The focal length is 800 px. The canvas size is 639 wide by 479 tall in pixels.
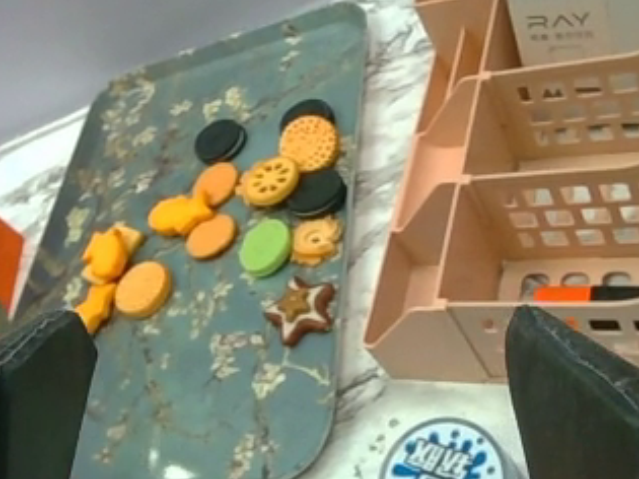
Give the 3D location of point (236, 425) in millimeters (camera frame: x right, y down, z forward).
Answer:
(-54, 121, 521)

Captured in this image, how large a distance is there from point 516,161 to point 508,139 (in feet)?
0.075

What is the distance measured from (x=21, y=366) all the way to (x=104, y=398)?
0.491 m

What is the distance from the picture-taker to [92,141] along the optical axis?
0.789 metres

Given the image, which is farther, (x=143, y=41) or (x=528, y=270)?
(x=143, y=41)

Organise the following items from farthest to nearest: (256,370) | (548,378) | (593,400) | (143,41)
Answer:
(143,41)
(256,370)
(548,378)
(593,400)

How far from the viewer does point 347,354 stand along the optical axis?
1.704ft

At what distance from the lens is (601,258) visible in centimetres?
47.1

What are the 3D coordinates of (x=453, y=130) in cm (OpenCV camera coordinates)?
(8.9, -7.2, 52.9)

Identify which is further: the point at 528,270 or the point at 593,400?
the point at 528,270

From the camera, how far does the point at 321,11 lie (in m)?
0.728

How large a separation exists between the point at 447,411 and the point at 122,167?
0.417 m

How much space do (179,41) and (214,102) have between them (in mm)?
100

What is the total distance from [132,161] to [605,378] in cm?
68.1

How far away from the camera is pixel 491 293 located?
0.483 metres

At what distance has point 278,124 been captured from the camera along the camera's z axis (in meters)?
0.678

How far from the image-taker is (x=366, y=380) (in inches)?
19.79

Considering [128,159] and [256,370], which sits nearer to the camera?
[256,370]

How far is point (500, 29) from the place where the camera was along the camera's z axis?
512 mm

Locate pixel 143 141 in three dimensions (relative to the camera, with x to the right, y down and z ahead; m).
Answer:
(-0.168, -0.094, 0.755)

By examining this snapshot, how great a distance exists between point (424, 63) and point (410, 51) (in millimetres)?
25

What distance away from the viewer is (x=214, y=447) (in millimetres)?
520

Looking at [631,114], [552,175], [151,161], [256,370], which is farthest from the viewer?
[151,161]
